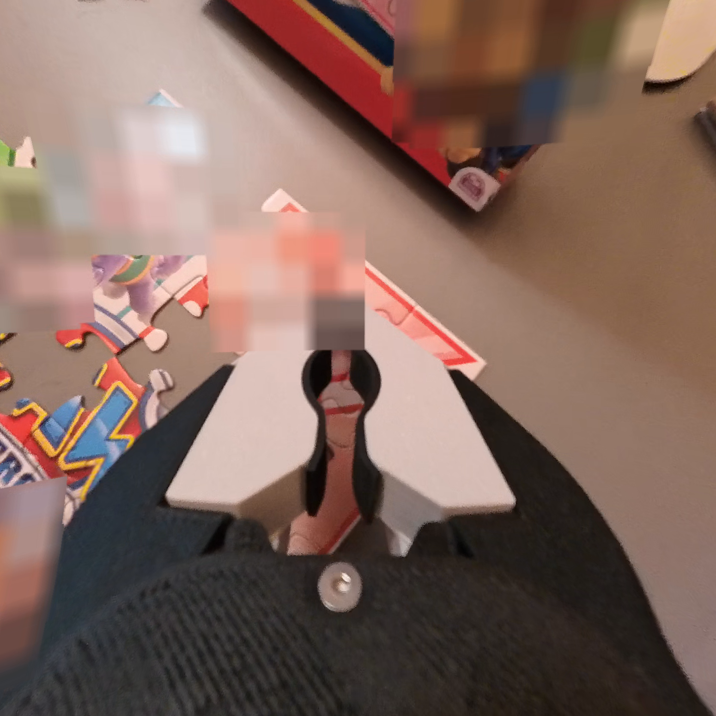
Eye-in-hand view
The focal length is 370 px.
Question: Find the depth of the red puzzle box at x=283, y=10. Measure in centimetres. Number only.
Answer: 13.9

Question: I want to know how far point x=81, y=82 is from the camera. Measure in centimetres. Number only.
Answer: 15.9

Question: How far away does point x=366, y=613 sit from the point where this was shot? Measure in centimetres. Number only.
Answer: 5.0

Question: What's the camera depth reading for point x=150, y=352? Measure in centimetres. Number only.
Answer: 15.0

